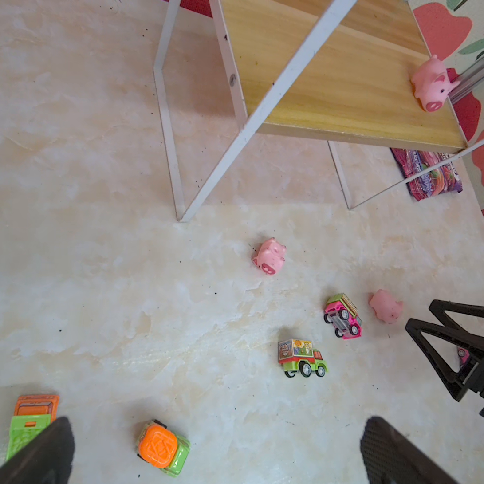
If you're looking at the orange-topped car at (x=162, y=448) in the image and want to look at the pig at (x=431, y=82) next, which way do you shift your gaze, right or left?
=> Right.
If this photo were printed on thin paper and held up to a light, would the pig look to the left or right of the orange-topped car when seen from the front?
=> Right.
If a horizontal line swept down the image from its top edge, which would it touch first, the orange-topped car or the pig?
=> The pig.
